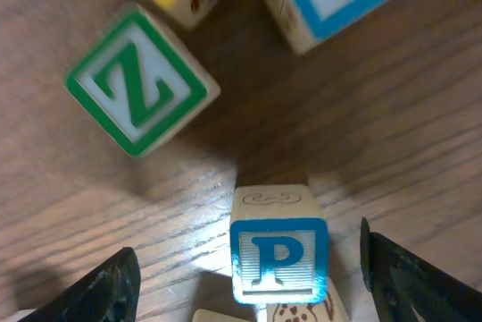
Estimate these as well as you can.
Calculate the end-effector-frame translation, excluding approach, that aligns the gripper with the cube @ 311,19. I need it in cm. 1.8 centimetres right, 7.3 centimetres up
Tell me how to nudge the arm so it's aiming right at the block @ 278,224. I need it in cm. 1.1 centimetres right, 1.8 centimetres up
How far ahead of your fingertips is the cube @ 311,19, counting only the way the gripper faces? I need it in cm. about 1.0 centimetres
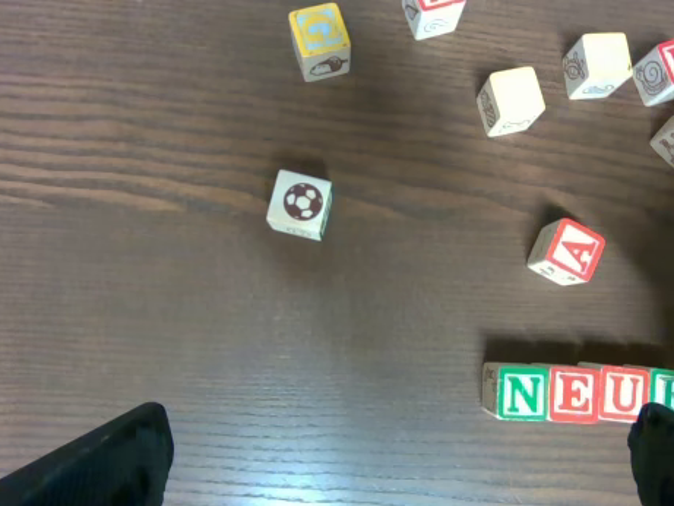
Calculate the end-effector-frame translation, excluding approach, that aligns the gripper with the block @ 316,22. I need it in cm. 4.7 centimetres left, 7.7 centimetres up
How far ahead of your fingertips is the red-faced cube @ 566,250, counting only the way the gripper faces? I need it in cm. about 18.3 centimetres
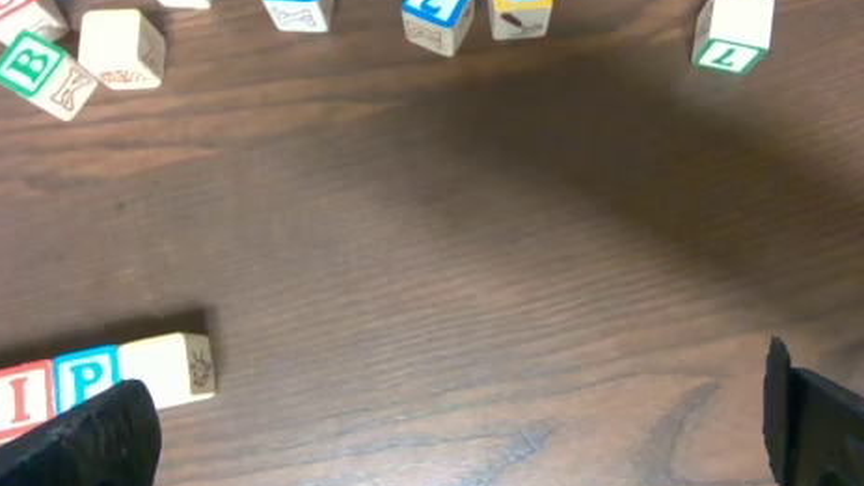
Calculate the end-effector-frame translation, excluding approach, that aligns the gripper with the red-faced cube @ 12,6. I need it in cm. 23.4 centimetres left, 4.1 centimetres up
How far ahead of your fingertips is the red-faced cube @ 12,6, counting only the way the gripper faces? I need it in cm. about 25.7 centimetres
